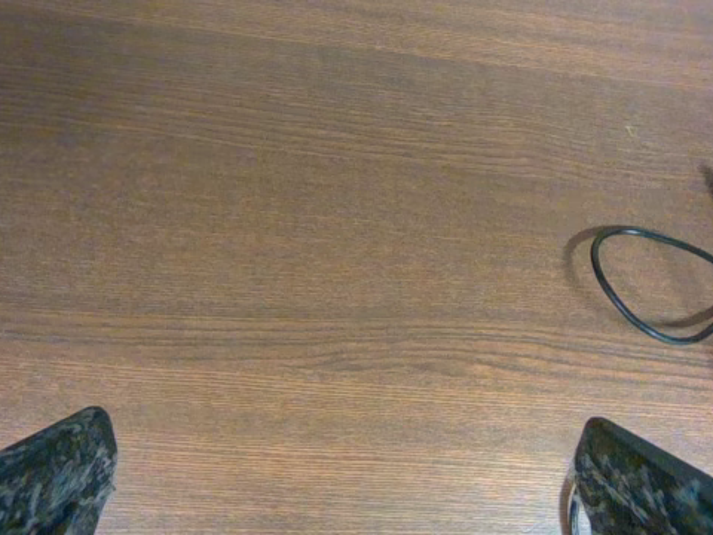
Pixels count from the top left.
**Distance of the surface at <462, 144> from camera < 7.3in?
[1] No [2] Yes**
1

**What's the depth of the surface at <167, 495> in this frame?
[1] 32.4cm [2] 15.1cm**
1

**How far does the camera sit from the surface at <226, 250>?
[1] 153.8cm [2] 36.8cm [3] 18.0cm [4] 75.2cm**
2

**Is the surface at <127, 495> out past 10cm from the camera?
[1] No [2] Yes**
2

